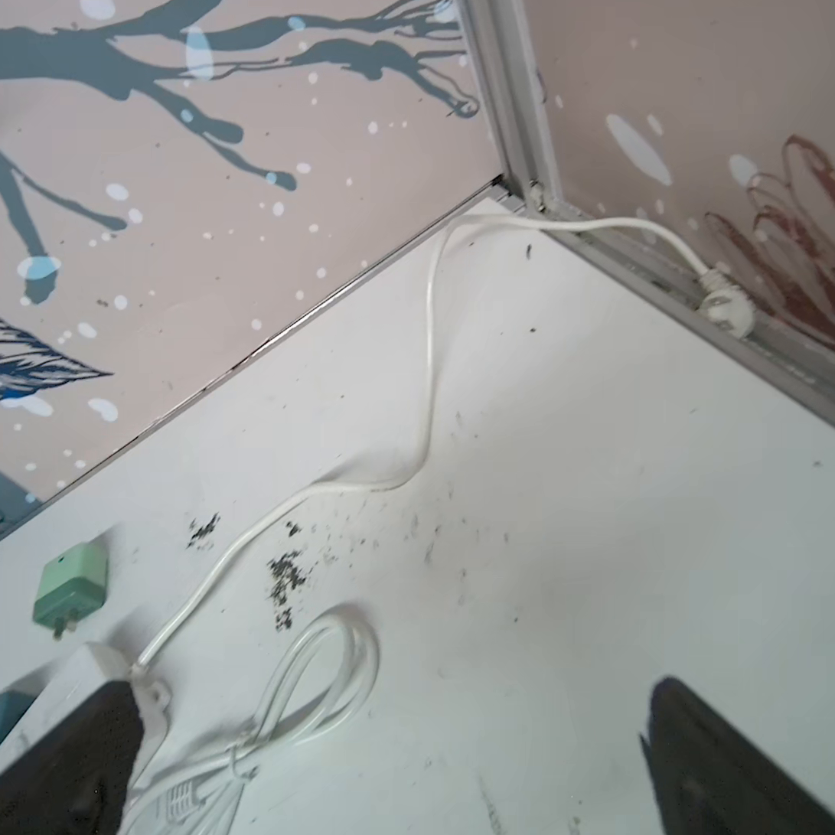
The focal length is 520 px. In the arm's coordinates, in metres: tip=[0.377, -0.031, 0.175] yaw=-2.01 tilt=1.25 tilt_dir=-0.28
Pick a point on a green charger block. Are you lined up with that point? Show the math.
Green charger block: at (76, 575)
Where the gripper would land if lowered straight down: (561, 816)
Gap right in the image ≈ -0.302 m
Gap up in the image ≈ 0.143 m
Image right, in the arm's axes = (cos(yaw), sin(yaw)) = (cos(-2.01), sin(-2.01)) = (-0.425, -0.905)
Image up, in the arm's axes = (-sin(yaw), cos(yaw)) = (0.905, -0.425)
Move = gap right × image right + gap up × image up = -0.302 × (-0.425, -0.905) + 0.143 × (0.905, -0.425) = (0.258, 0.213) m
New position = tip + move = (0.377, -0.031) + (0.258, 0.213) = (0.635, 0.182) m
Distance to move = √(0.258² + 0.213²) = 0.335 m
Lined up (within 0.02 m)? 0.335 ≥ 0.02, so no
